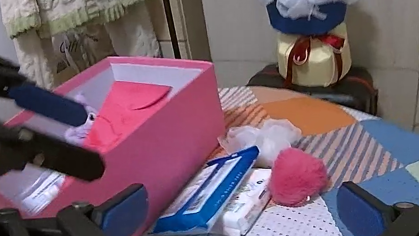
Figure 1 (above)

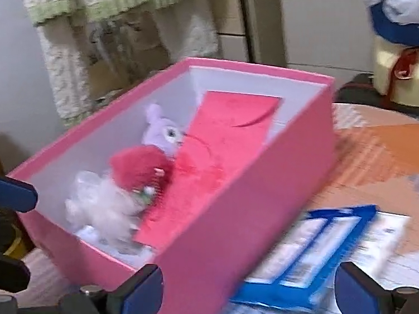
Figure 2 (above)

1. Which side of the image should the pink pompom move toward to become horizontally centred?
right
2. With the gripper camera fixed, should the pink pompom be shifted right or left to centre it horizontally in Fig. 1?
left
